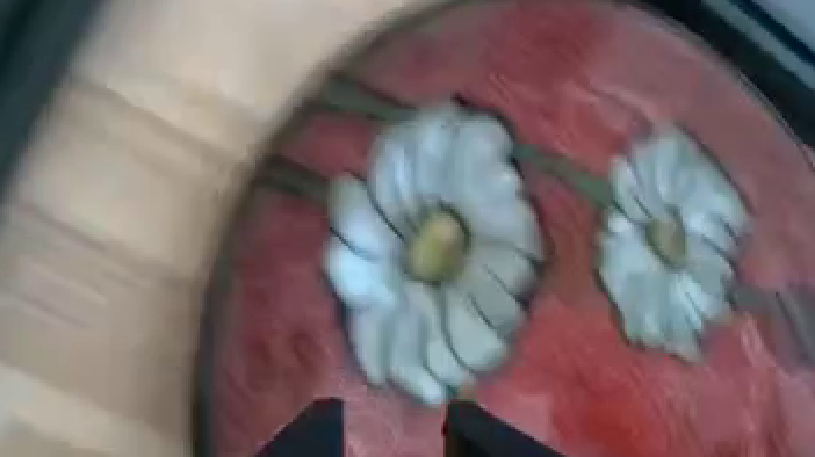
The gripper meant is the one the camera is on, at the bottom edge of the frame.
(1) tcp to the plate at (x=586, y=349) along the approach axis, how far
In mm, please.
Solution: 101
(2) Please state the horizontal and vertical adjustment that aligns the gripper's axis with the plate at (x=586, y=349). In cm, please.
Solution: right 6.1, down 2.8
